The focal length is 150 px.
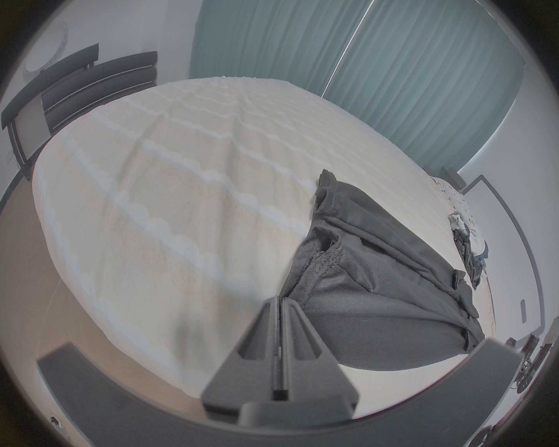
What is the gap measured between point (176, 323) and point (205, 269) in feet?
0.141

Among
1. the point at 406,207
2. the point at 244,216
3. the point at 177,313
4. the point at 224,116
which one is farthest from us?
the point at 406,207

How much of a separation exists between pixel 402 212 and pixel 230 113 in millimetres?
408

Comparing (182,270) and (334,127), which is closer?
(182,270)

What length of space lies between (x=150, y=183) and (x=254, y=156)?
0.128 meters

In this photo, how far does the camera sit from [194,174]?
0.458ft

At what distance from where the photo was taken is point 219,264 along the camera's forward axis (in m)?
0.105

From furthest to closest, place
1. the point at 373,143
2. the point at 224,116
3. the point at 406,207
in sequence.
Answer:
the point at 373,143
the point at 406,207
the point at 224,116

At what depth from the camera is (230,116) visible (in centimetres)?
23.6

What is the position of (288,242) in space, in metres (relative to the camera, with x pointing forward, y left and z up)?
(0.140, -0.009, -0.018)

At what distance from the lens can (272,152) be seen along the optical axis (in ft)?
0.698

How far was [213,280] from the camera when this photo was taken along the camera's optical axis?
9.8 cm

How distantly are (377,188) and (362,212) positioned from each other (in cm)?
18.3

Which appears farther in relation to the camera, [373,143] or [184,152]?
[373,143]

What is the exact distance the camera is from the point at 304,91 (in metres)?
0.807

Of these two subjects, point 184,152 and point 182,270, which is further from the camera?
point 184,152

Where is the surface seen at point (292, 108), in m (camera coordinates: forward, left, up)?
(0.399, -0.041, 0.356)

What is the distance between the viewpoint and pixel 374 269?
0.136 m

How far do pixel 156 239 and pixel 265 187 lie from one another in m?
0.119

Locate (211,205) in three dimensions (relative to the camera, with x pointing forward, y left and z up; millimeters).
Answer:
(127, 60, 16)

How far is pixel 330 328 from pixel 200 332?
9.4cm

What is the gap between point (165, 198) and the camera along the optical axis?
115 millimetres

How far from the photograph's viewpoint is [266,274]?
4.52 inches
